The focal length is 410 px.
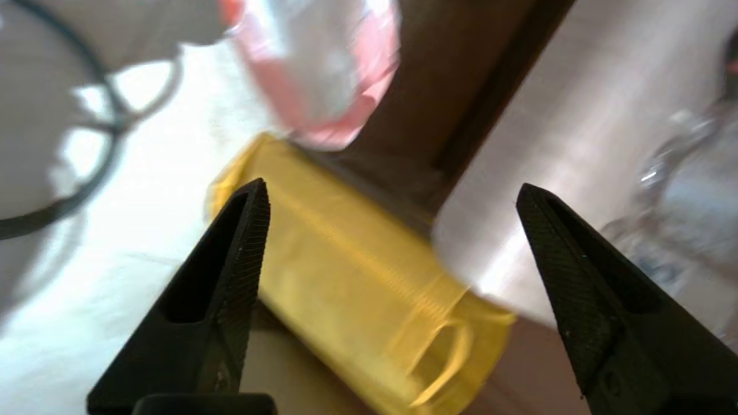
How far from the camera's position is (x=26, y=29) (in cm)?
36.5

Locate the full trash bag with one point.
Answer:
[315, 66]

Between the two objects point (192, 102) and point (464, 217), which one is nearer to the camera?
point (464, 217)

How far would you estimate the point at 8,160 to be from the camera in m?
0.400

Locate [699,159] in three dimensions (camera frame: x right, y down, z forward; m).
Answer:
(0.289, -0.042, 0.348)

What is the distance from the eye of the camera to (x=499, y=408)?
1.937 feet

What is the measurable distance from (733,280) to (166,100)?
22.73 inches

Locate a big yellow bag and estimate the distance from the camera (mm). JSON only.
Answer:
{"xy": [352, 279], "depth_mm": 370}

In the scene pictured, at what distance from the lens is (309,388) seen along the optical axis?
1.722 feet

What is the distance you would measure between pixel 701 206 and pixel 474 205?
200 millimetres

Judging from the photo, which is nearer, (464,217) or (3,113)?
(464,217)

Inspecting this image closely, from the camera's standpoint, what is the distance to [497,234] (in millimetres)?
289

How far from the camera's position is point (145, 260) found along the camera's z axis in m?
0.543

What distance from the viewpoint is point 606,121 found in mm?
273

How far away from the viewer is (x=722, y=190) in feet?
1.071

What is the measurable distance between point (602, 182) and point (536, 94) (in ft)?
0.272

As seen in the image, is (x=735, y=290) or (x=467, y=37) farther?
(x=467, y=37)

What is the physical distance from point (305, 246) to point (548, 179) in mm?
244

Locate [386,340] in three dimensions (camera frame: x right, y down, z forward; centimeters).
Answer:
(1.5, 11.0, 33.3)
